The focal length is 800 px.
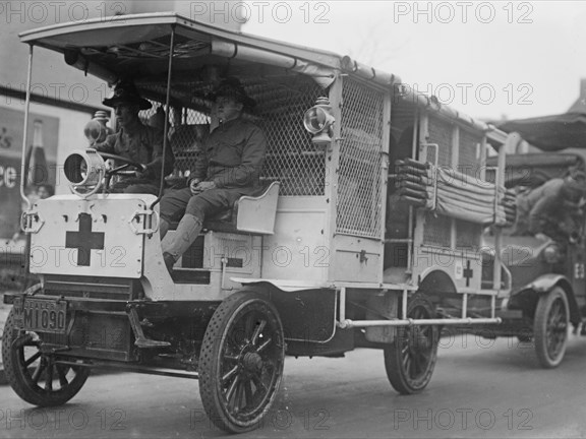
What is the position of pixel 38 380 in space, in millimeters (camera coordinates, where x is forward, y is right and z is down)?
(6523, -2092, 1324)

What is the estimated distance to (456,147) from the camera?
862cm

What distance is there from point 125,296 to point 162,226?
655mm

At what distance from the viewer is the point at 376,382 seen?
9.01 meters

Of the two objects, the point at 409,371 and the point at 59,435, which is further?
the point at 409,371

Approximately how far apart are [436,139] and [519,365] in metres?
4.01

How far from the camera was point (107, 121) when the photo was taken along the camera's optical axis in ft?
25.0

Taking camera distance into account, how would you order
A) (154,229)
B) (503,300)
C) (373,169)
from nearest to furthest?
(154,229) < (373,169) < (503,300)

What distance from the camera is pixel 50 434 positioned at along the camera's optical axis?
5.81m

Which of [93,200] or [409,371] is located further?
[409,371]

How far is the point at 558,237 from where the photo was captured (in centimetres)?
1109

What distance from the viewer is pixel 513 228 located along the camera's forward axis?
11.4 meters

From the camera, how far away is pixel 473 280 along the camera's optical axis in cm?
899

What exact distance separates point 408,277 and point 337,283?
1.41 m

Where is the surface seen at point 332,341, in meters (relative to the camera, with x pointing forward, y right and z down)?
(6.74, 0.33, 1.04)

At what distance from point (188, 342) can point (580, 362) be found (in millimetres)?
6866

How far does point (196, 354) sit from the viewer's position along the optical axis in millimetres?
6173

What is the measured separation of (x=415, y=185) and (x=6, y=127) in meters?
7.68

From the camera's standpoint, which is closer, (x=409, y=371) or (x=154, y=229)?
(x=154, y=229)

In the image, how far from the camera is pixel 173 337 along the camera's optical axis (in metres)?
6.13

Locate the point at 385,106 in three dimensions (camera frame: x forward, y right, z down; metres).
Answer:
(7.35, 0.85, -1.05)

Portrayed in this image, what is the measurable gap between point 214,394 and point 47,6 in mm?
8411

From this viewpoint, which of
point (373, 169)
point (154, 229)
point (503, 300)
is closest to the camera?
point (154, 229)
